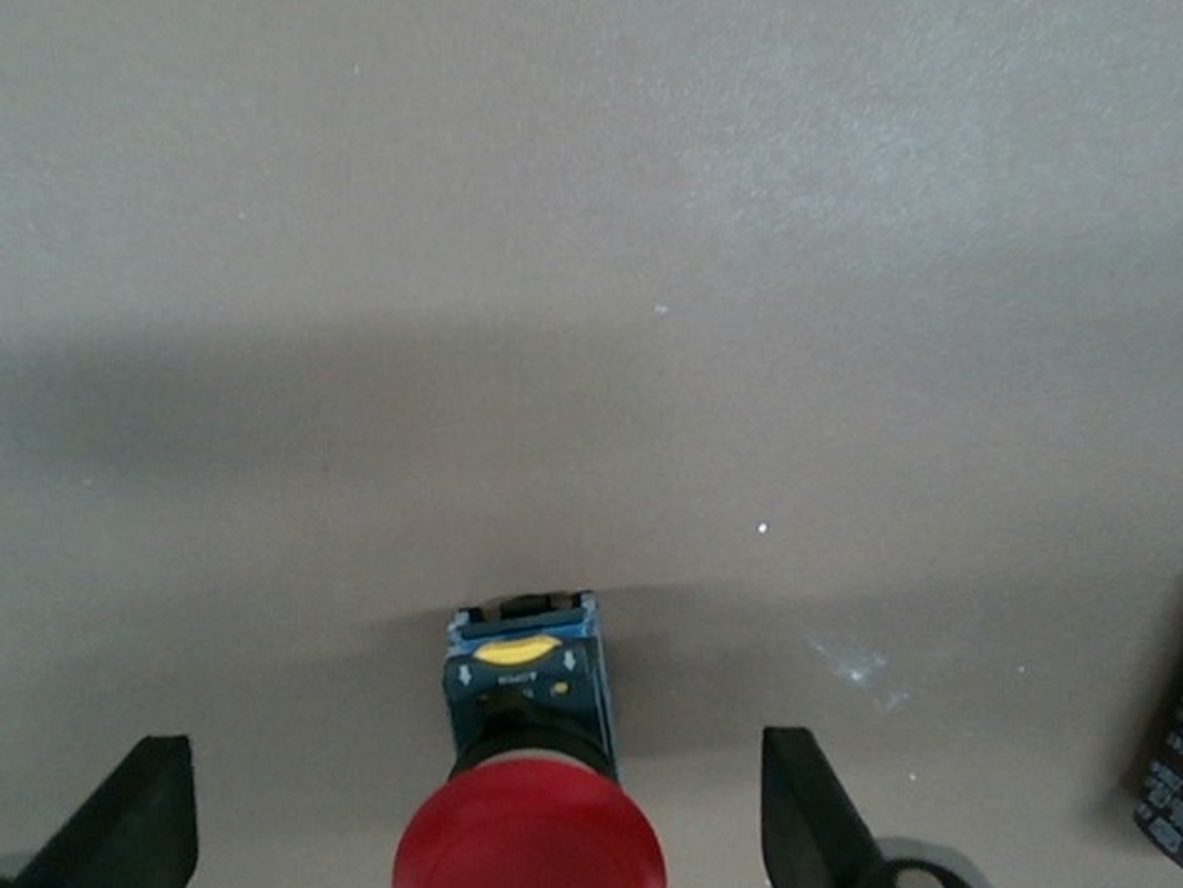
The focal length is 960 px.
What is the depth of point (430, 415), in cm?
19.9
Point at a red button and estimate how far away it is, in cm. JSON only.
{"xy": [527, 869], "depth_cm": 13.3}
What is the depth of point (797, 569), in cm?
20.5
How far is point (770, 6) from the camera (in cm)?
18.6
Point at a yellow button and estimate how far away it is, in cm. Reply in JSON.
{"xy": [527, 651], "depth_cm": 17.3}
